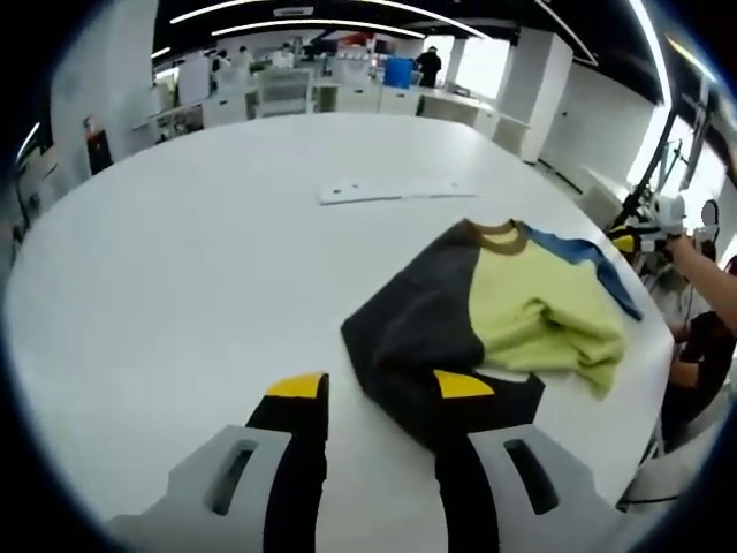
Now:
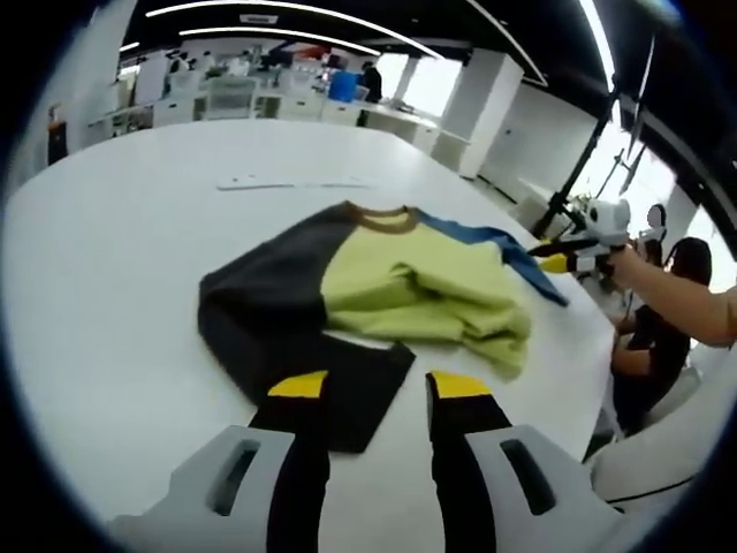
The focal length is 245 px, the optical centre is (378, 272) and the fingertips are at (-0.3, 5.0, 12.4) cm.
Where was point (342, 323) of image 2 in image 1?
[493, 361]
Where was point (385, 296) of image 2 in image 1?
[523, 332]
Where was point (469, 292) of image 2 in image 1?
[586, 325]
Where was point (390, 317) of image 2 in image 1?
[527, 351]
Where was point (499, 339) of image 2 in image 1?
[602, 365]
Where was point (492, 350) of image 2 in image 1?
[595, 375]
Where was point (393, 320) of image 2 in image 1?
[530, 355]
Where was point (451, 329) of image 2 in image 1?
[570, 359]
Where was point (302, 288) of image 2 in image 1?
[456, 329]
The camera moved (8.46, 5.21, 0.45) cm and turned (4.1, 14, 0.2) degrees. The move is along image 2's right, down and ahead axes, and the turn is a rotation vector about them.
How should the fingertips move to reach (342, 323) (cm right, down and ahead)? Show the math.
In image 1: (493, 361)
Lens distortion: too large to triangulate
Estimated depth ≈ 20.0 cm
Right of the camera = (x - centre x) · depth / focal length = (342 - 378) · 20.0 / 245 = -2.9 cm
Down from the camera = (y - centre y) · depth / focal length = (323 - 272) · 20.0 / 245 = 4.2 cm
From the fingertips = (right, down, depth) - fingertips = (-2.9, 4.2, 20.0) - (-0.3, 5.0, 12.4) = (-2.6, -0.8, 7.6) cm
If I closed now, would that point be between the fingertips? no
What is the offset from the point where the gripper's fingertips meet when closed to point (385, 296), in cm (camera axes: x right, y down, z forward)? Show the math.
In image 1: (523, 332)
Lens distortion: too large to triangulate
Estimated depth ≈ 22.2 cm
Right of the camera = (x - centre x) · depth / focal length = (385 - 378) · 22.2 / 245 = 0.6 cm
Down from the camera = (y - centre y) · depth / focal length = (296 - 272) · 22.2 / 245 = 2.2 cm
From the fingertips = (right, down, depth) - fingertips = (0.6, 2.2, 22.2) - (-0.3, 5.0, 12.4) = (0.9, -2.8, 9.8) cm
If I closed now, would that point be between the fingertips? no
